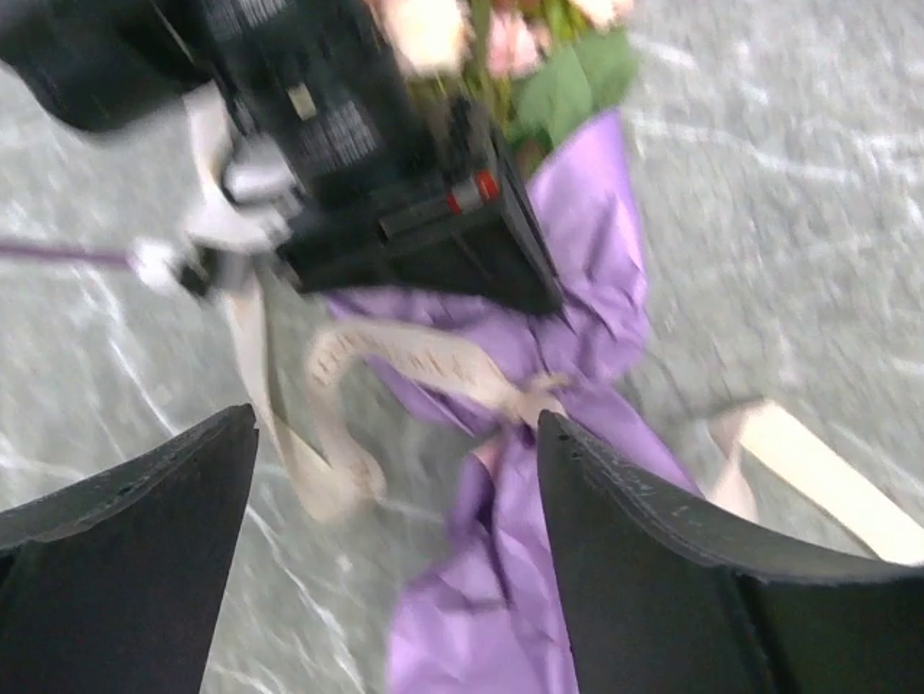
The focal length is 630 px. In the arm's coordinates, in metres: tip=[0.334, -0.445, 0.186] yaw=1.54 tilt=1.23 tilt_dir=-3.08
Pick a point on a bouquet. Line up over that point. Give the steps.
Bouquet: at (526, 52)
Going straight down, the gripper lands at: (482, 490)
Gap right in the image ~ 0.031 m
Gap up in the image ~ 0.219 m
Image right, in the arm's axes = (cos(yaw), sin(yaw)) = (cos(1.54), sin(1.54)) = (0.031, 1.000)
Image up, in the arm's axes = (-sin(yaw), cos(yaw)) = (-1.000, 0.031)
Move = gap right * image right + gap up * image up = 0.031 * (0.031, 1.000) + 0.219 * (-1.000, 0.031) = (-0.218, 0.038) m
New position = tip + move = (0.334, -0.445) + (-0.218, 0.038) = (0.116, -0.407) m
Distance to move = sqrt((-0.218)**2 + 0.038**2) = 0.221 m
Lined up to begin with (within 0.02 m)? 0.221 >= 0.02, so no
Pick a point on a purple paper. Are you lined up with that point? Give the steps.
Purple paper: at (478, 629)
Going straight down, the gripper lands at: (482, 490)
Gap right in the image ~ -0.002 m
Gap up in the image ~ -0.057 m
Image right, in the arm's axes = (cos(yaw), sin(yaw)) = (cos(1.54), sin(1.54)) = (0.031, 1.000)
Image up, in the arm's axes = (-sin(yaw), cos(yaw)) = (-1.000, 0.031)
Move = gap right * image right + gap up * image up = -0.002 * (0.031, 1.000) + (-0.057) * (-1.000, 0.031) = (0.057, -0.004) m
New position = tip + move = (0.334, -0.445) + (0.057, -0.004) = (0.391, -0.449) m
Distance to move = sqrt(0.057**2 + (-0.004)**2) = 0.057 m
Lined up (within 0.02 m)? 0.057 >= 0.02, so no
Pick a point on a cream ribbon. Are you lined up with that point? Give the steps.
Cream ribbon: at (436, 360)
Going straight down, the gripper lands at: (482, 490)
Gap right in the image ~ -0.015 m
Gap up in the image ~ 0.054 m
Image right, in the arm's axes = (cos(yaw), sin(yaw)) = (cos(1.54), sin(1.54)) = (0.031, 1.000)
Image up, in the arm's axes = (-sin(yaw), cos(yaw)) = (-1.000, 0.031)
Move = gap right * image right + gap up * image up = -0.015 * (0.031, 1.000) + 0.054 * (-1.000, 0.031) = (-0.054, -0.013) m
New position = tip + move = (0.334, -0.445) + (-0.054, -0.013) = (0.280, -0.458) m
Distance to move = sqrt((-0.054)**2 + (-0.013)**2) = 0.056 m
Lined up (within 0.02 m)? 0.056 >= 0.02, so no
